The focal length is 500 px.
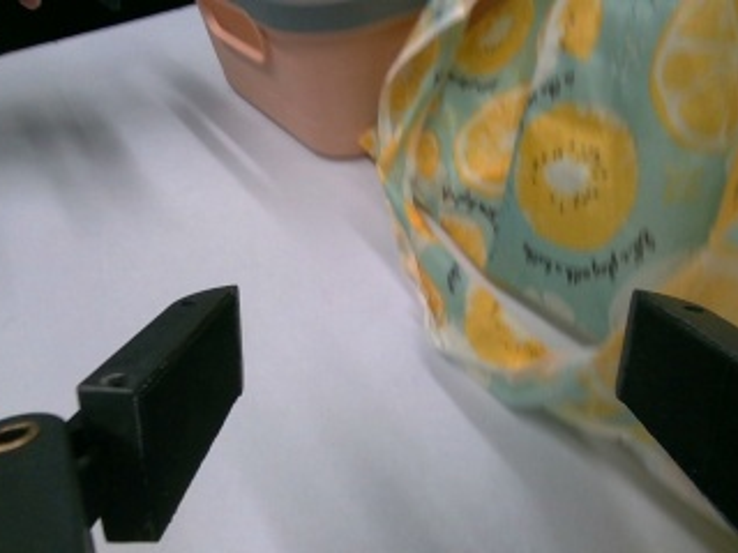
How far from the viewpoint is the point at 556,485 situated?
0.152 metres

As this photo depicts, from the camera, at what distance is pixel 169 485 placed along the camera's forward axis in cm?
7.1

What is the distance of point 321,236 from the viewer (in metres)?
0.246

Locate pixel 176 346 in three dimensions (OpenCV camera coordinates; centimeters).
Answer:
(-2.8, 1.0, 7.4)

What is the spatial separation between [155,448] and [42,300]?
214 mm

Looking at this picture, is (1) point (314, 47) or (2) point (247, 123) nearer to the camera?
(1) point (314, 47)

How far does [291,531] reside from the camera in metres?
0.153

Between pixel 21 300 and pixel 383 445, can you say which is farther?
pixel 21 300

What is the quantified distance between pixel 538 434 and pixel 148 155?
0.284 m

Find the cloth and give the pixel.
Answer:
[605, 173]

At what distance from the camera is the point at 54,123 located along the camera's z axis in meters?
0.371

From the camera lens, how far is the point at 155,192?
0.956 ft

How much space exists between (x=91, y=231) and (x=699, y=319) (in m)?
0.282

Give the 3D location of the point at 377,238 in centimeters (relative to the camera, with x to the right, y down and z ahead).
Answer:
(0.4, -1.8, 24.0)

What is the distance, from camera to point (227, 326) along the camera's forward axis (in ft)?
0.296

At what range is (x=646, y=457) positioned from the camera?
0.152m

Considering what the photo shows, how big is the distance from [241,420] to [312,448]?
0.030m

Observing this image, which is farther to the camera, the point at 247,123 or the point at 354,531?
the point at 247,123
